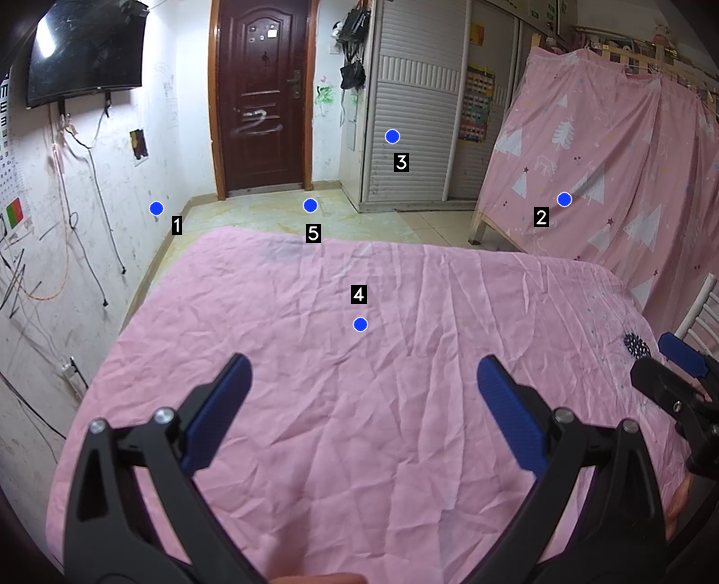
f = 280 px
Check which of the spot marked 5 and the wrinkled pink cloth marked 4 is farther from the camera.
spot marked 5

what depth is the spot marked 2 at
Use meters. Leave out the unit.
1.12

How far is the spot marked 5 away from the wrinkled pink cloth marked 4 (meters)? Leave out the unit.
2.15

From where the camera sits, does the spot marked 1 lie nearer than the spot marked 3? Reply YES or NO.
YES.

